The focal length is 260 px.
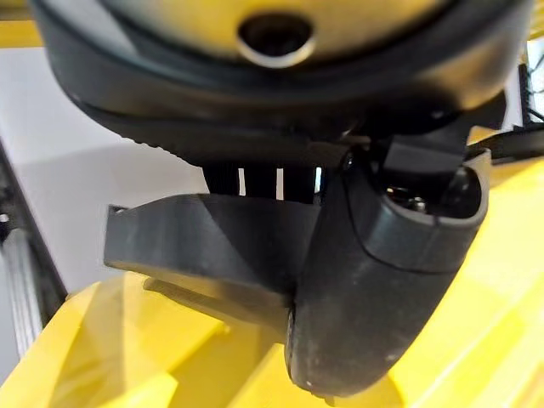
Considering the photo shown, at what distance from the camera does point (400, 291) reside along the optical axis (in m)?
0.062

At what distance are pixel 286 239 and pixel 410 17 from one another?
6.4 centimetres

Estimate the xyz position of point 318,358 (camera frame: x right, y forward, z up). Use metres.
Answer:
(0.010, 0.079, -0.045)

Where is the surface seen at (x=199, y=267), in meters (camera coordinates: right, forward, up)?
(-0.029, 0.088, -0.018)

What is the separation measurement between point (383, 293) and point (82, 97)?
83 mm

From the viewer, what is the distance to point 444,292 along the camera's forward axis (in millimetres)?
62

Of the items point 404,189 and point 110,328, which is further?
point 110,328

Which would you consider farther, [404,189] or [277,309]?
[277,309]

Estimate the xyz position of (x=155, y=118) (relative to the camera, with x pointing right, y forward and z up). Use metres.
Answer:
(-0.030, 0.060, 0.022)

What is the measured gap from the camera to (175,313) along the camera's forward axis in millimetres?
147

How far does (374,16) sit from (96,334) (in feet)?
0.585

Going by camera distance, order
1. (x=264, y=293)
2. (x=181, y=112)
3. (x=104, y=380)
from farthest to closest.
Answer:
(x=104, y=380)
(x=264, y=293)
(x=181, y=112)

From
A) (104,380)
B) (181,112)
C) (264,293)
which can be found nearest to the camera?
(181,112)

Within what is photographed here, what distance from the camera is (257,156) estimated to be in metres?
0.075

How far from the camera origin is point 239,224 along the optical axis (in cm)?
9.0

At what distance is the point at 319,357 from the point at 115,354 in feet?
0.380

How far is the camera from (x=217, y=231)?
0.296 feet

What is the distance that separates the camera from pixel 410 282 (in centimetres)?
6.0

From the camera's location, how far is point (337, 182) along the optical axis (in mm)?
67

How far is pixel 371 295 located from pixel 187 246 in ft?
0.210

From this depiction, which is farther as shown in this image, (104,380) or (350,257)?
(104,380)

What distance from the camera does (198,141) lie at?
2.52 inches
